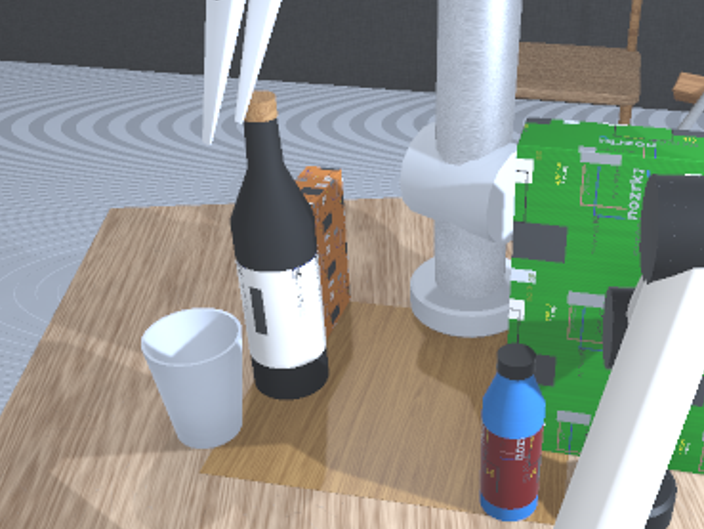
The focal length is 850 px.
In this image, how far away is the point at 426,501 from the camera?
28.82 inches

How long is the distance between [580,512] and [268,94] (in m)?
0.44

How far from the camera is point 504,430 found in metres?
0.65

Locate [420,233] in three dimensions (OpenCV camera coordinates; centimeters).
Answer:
(9.3, -4.0, 112.8)

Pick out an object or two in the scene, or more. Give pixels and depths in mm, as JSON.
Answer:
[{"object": "bottle", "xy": [512, 436], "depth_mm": 654}, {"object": "cup", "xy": [205, 384], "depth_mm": 760}]

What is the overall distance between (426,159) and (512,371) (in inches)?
12.18

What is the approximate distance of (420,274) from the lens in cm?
97.8

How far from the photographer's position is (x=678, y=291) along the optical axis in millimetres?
433

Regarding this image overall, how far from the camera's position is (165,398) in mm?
782

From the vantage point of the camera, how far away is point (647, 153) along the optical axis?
0.60 metres

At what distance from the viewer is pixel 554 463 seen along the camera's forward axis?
2.485 feet

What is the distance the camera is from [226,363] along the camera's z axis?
2.498ft

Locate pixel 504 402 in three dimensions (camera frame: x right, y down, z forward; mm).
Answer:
(118, 106, 647)
